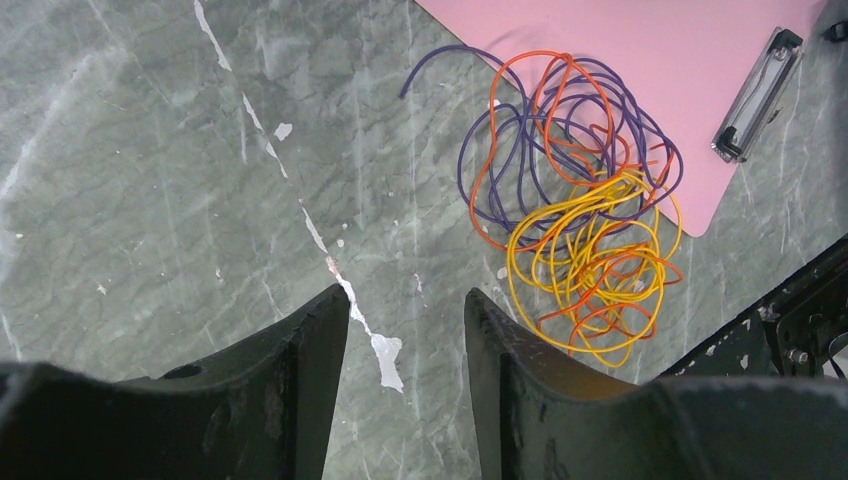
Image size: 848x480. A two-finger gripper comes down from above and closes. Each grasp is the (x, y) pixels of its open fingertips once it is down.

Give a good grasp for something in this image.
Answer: [[739, 75], [775, 125]]

